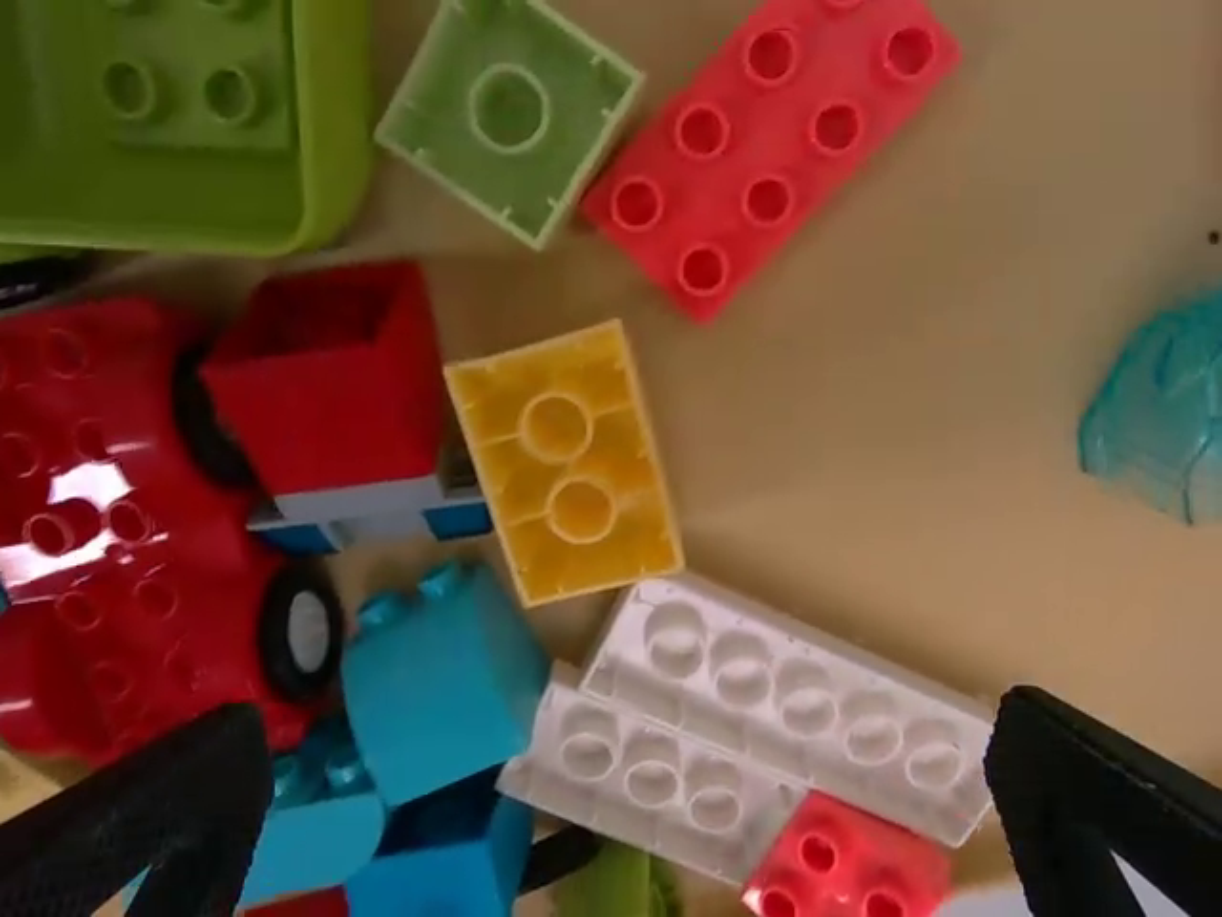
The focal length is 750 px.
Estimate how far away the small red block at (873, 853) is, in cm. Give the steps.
Physical size ≈ 4.0 cm
Edges: (768, 853), (948, 853)
Size in pixels = 948 - 768 = 180 px
Distance = focal length × physical size / size in pixels = 750 × 4.0 / 180 = 16.7 cm
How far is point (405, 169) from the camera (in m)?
0.14
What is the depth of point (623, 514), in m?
0.14
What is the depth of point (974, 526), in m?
0.16
